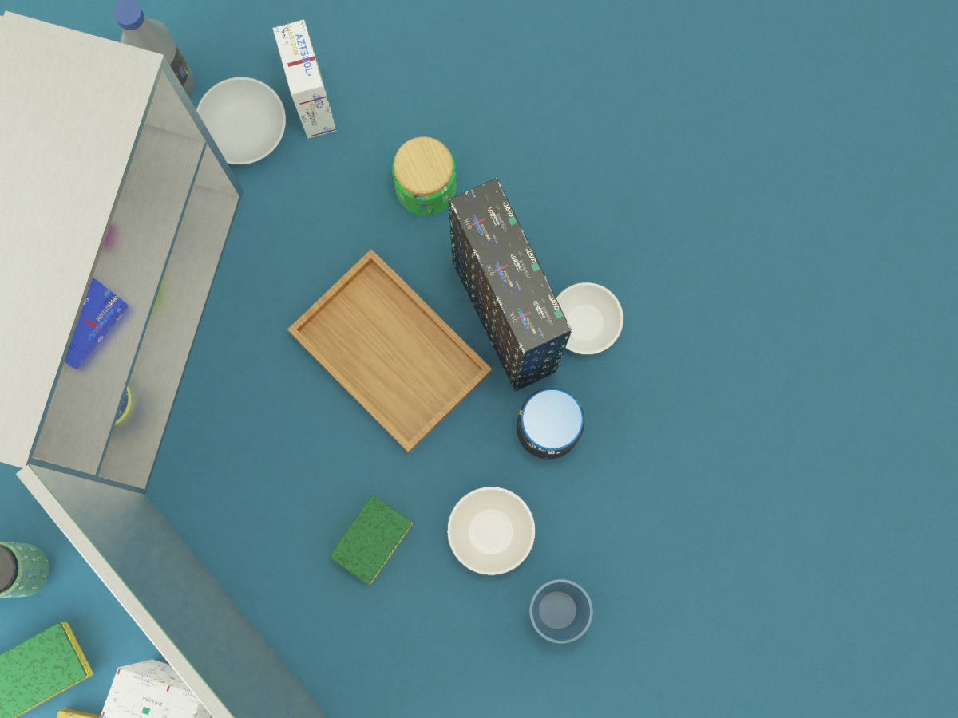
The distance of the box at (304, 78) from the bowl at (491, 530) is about 0.57 m.
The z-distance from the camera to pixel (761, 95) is 1.83 m.
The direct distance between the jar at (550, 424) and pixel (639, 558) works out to 0.21 m.
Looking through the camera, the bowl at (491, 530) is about 1.74 m away.
